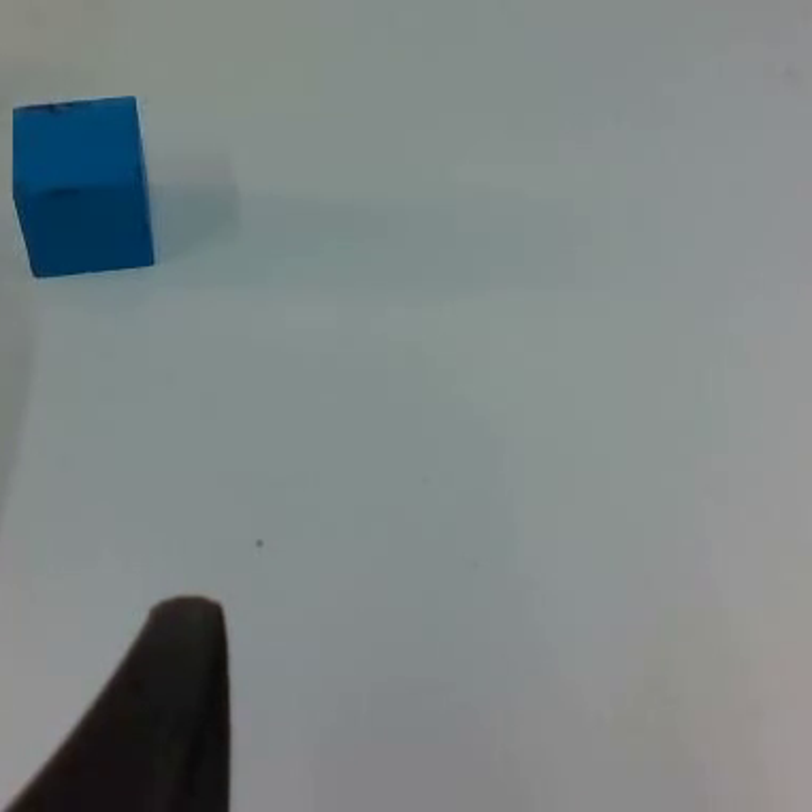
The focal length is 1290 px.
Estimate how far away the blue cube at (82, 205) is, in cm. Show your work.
True span: about 7.0 cm
Edge pixels: (72, 100), (89, 274)
Span in the image = sqrt((89 - 72)^2 + (274 - 100)^2) = 175 px
Distance from the camera = focal length * true span / span in the image = 1290 * 7.0 / 175 = 51.6 cm
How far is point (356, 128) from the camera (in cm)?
58.1
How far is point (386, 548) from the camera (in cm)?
44.1
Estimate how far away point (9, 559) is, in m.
0.44
